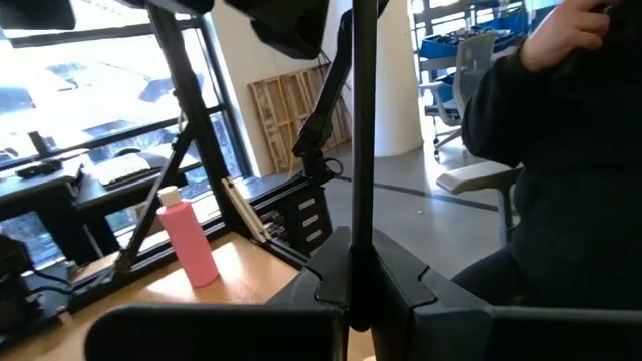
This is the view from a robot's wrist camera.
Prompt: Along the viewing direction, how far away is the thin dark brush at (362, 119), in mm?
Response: Approx. 82 millimeters

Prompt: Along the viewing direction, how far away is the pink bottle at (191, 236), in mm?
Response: Approx. 493 millimeters

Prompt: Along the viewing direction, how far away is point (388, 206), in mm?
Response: Approx. 2475 millimeters

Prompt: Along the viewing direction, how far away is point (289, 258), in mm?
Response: Approx. 537 millimeters

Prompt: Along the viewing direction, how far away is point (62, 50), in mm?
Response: Approx. 2695 millimeters

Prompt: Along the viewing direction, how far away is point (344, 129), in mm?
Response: Approx. 3976 millimeters

